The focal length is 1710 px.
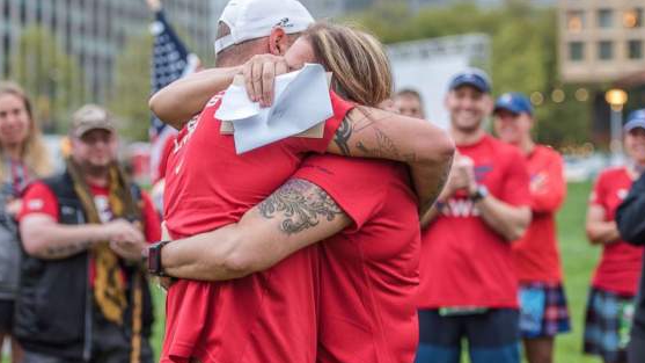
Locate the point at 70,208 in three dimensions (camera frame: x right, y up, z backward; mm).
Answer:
(-1353, -143, -9176)

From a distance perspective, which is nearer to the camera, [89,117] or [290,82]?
[290,82]

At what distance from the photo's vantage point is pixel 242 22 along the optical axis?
4.86 metres

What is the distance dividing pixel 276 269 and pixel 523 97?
8.25m

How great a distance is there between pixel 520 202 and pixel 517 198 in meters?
0.04

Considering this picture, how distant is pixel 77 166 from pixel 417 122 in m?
4.84

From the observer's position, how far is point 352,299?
471 cm

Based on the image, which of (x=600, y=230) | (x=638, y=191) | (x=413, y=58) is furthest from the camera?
(x=413, y=58)

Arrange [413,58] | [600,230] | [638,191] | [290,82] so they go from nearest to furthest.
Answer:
[290,82]
[638,191]
[600,230]
[413,58]

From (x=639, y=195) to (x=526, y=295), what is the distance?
4.17 metres

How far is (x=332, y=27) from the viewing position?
4785mm

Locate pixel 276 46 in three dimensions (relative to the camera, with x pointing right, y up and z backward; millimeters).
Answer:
(-134, 387, -4934)

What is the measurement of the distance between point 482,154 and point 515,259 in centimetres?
245

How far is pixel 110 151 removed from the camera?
945 centimetres

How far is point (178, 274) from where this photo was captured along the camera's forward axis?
4.66m

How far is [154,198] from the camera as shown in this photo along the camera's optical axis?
11.7m

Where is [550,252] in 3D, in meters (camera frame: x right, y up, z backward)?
(1.63, -0.50, -12.20)

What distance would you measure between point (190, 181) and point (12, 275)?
5739mm

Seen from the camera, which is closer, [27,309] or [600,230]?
[27,309]

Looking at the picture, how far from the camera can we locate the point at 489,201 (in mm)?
9190

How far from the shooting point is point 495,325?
9437 millimetres

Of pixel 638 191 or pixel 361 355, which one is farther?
pixel 638 191

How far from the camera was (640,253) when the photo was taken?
11674mm
